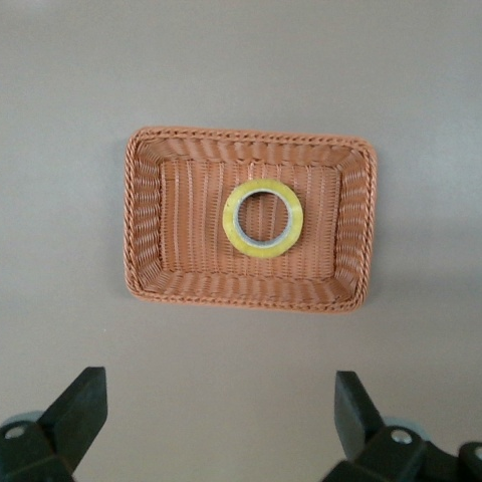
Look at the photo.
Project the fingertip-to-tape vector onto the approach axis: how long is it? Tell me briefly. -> Around 41 cm forward.
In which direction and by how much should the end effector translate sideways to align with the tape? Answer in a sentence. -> My estimate is 2 cm right.
